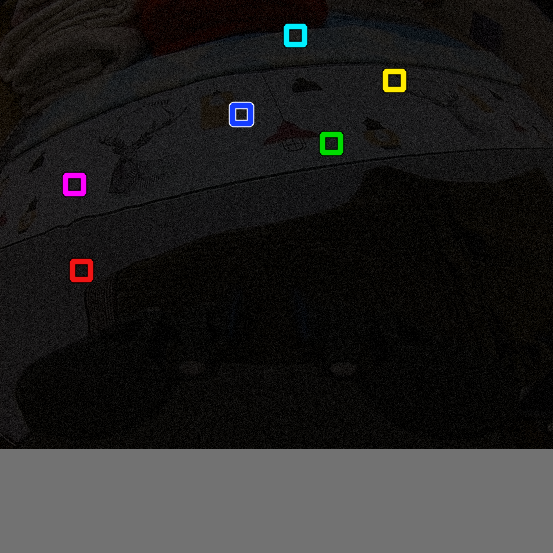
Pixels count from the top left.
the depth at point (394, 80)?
17.6 in
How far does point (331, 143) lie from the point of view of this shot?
13.2 in
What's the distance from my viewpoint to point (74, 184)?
13.2 in
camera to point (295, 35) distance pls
23.1 in
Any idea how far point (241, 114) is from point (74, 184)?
12.2 in
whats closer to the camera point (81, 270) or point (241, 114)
point (81, 270)
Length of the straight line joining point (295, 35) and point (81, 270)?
30.2 in
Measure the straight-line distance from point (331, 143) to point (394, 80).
12.0 in
